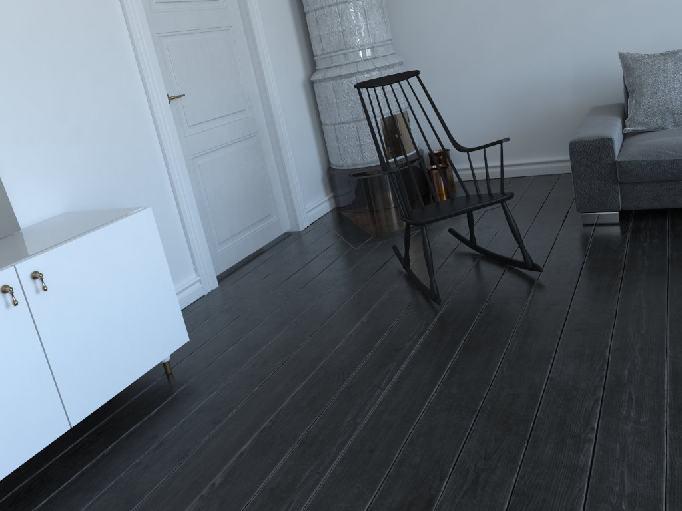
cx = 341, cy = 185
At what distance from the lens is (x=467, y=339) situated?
90.8 inches

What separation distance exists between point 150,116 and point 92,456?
1724 mm

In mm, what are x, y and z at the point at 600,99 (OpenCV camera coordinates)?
(1788, -595, 4043)

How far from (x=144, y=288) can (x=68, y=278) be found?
13.6 inches

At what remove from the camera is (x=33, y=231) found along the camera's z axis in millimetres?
7566

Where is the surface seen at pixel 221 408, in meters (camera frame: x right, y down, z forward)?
(-0.44, 0.83, 2.18)

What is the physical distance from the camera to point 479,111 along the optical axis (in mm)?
4468

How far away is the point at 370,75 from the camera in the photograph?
4.16 meters

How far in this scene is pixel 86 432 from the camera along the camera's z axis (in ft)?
7.26

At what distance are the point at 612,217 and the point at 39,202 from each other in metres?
2.83

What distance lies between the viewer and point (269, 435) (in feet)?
6.44

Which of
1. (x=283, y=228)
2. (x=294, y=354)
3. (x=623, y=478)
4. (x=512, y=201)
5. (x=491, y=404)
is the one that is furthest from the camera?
(x=283, y=228)

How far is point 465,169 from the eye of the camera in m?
4.63

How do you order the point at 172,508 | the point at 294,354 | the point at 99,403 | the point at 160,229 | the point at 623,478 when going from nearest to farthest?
1. the point at 623,478
2. the point at 172,508
3. the point at 99,403
4. the point at 294,354
5. the point at 160,229

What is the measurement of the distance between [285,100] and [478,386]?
9.00 feet

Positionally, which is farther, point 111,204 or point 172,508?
point 111,204

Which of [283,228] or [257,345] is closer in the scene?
[257,345]

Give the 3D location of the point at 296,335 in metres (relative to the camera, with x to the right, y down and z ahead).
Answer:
(-0.20, 0.68, 2.64)

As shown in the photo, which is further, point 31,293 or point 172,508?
point 31,293

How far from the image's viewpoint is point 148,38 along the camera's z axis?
314 cm

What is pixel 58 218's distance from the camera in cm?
787

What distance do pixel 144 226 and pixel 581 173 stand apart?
2222mm

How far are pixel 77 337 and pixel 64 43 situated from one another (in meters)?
1.42
